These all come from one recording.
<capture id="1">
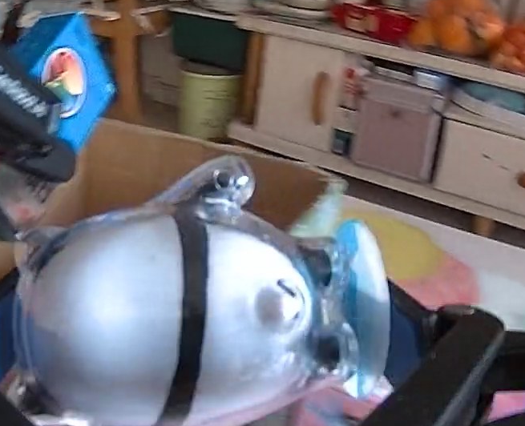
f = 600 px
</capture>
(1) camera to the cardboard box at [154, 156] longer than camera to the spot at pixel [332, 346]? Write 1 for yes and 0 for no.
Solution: 1
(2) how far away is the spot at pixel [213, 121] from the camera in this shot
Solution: 1.62m
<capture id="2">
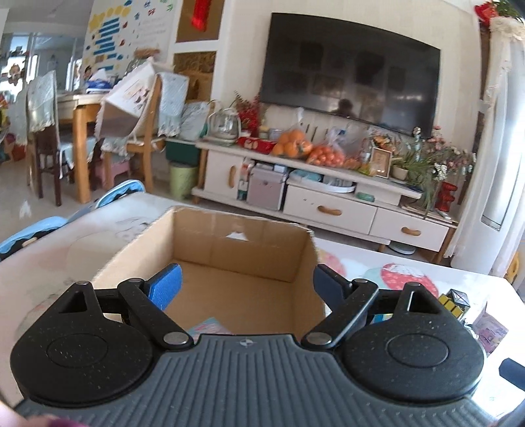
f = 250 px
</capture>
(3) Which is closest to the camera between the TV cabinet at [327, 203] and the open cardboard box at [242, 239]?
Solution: The open cardboard box
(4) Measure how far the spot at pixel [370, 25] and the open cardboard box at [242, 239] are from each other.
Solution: 1.57m
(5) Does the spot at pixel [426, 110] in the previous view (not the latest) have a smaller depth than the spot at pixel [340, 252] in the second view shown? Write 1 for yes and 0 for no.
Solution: 0
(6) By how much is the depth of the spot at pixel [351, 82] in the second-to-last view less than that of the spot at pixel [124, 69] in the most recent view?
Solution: 0.32m
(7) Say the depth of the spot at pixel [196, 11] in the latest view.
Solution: 1.28m
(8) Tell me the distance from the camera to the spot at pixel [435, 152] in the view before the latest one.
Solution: 1.32m
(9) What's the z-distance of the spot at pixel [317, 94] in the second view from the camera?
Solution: 1.28m
